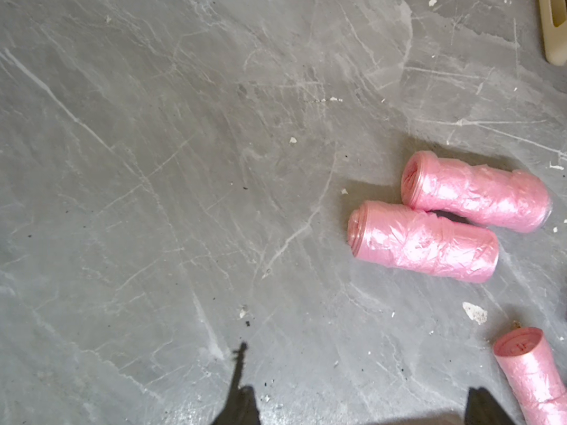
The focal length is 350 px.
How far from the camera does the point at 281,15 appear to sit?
26.2cm

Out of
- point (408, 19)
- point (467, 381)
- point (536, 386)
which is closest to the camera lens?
point (536, 386)

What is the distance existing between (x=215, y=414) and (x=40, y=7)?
266 mm

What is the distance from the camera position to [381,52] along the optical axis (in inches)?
10.27

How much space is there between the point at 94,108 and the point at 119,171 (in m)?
0.041

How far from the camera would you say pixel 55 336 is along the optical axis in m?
0.245

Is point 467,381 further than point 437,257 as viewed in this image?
Yes

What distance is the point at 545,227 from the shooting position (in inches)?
9.77

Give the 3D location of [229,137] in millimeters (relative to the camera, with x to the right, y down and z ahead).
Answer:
(-34, -48, 255)

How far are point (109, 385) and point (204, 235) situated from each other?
9.9 cm

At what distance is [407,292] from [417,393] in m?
0.067

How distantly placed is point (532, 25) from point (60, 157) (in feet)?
1.199

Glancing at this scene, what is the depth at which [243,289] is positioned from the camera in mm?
246

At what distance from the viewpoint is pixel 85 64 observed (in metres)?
0.259

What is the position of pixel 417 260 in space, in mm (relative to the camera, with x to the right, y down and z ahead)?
(88, 29, 219)

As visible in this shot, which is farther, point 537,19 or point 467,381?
point 537,19

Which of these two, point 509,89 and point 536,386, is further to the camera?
point 509,89

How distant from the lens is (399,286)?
0.246m

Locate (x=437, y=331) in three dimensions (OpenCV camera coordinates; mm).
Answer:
(113, 82, 243)

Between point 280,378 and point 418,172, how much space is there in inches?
6.16

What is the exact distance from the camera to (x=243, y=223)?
0.250 metres

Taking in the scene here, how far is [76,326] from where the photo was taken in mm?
246

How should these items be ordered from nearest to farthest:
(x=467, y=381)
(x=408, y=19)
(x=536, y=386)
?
(x=536, y=386) < (x=467, y=381) < (x=408, y=19)
